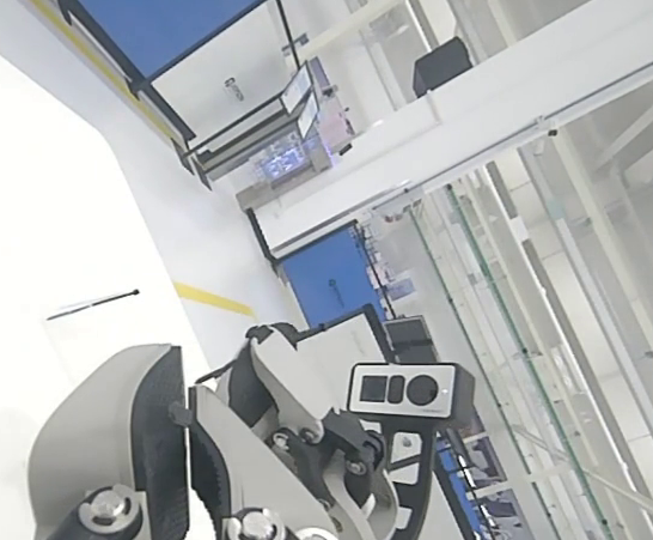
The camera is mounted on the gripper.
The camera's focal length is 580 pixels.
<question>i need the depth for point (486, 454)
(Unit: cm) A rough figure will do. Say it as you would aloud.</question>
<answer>four hundred seventy-one centimetres</answer>
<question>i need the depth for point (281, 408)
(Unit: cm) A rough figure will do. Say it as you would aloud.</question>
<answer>twenty-two centimetres</answer>
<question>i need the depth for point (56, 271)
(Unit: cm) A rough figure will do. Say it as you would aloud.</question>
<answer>forty-four centimetres</answer>
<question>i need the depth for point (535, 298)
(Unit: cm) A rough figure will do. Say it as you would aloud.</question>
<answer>four hundred seventy-five centimetres</answer>
